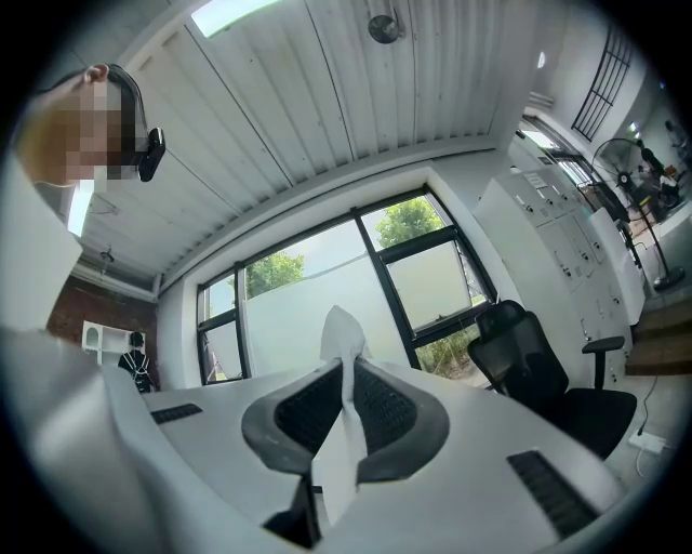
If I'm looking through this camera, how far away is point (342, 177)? 1.52 m
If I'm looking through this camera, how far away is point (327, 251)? 1.78 m
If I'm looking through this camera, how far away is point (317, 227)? 1.88 m
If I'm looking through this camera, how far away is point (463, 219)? 1.34 m
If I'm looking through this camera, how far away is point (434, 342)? 1.24 m
